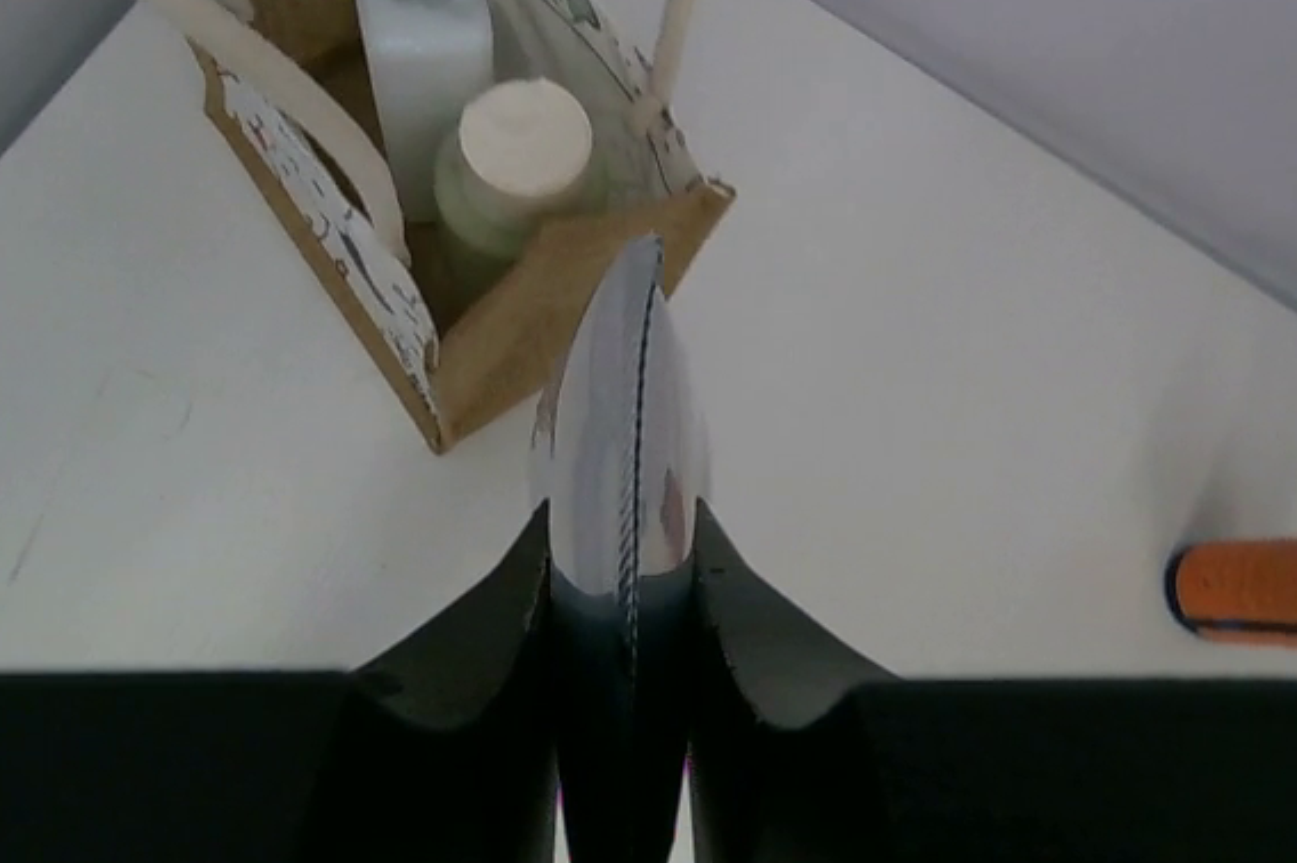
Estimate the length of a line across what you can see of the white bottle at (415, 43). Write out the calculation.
Real size ~ 4.5 cm
Edge pixels: (365, 53), (488, 29)
Size in the image = sqrt((488 - 365)**2 + (53 - 29)**2) = 125 px
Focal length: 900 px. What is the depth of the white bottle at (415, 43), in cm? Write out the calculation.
Depth = focal length * real size / size in the image = 900 * 4.5 / 125 = 32.4 cm
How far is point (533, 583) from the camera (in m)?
0.105
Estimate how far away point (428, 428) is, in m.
0.442
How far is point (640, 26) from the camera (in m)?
0.516
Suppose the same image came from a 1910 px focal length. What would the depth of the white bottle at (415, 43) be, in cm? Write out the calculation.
Depth = focal length * real size / size in the image = 1910 * 4.5 / 125 = 68.8 cm
